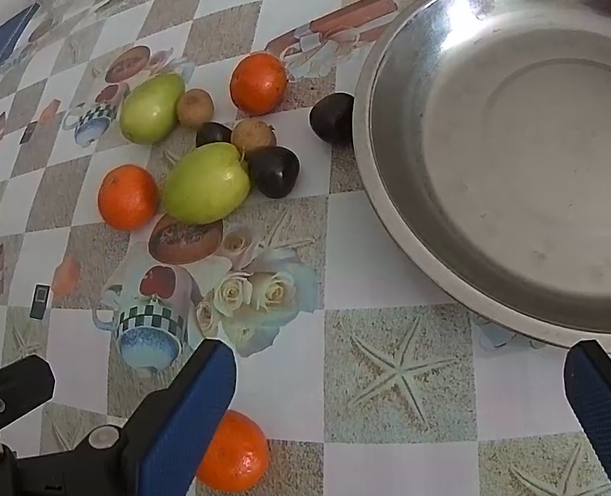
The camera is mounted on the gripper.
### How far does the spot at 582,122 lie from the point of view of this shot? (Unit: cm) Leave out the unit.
19.6

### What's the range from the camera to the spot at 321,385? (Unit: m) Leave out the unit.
0.196

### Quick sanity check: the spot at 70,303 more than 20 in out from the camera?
no

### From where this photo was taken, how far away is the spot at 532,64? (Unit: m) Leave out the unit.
0.218

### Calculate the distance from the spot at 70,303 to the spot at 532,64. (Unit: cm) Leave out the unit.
32.7

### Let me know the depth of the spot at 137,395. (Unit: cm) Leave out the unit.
22.7

